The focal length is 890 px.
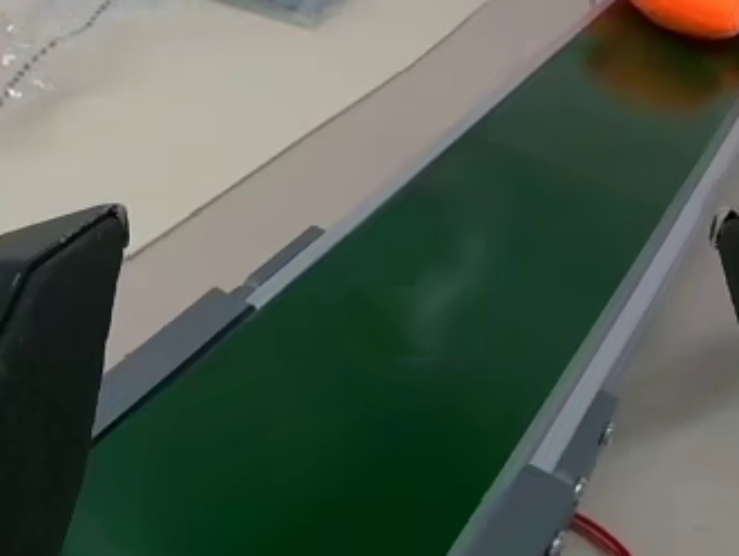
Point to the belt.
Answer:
(624, 123)

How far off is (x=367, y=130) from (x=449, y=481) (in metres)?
0.285

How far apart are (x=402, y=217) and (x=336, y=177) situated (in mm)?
144

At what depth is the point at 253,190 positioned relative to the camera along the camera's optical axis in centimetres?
40.7

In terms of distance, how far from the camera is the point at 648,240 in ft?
0.941

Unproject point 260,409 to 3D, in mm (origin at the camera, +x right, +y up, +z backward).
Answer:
(-27, -31, -218)

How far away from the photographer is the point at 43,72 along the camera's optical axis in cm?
44.2

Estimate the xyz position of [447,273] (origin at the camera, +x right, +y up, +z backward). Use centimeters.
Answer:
(2.3, 0.2, -26.4)

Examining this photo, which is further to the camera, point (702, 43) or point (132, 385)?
point (702, 43)

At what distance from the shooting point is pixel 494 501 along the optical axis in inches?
8.07

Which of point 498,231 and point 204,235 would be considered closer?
point 498,231

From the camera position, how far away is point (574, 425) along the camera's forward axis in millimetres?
225

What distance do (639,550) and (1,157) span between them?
31.7cm

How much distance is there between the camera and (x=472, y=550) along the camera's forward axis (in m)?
0.195

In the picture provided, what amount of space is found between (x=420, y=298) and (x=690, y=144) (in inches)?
5.92

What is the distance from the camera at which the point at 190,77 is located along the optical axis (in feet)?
1.593

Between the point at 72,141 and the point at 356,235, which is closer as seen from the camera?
the point at 356,235

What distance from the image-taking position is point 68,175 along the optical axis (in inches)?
15.77
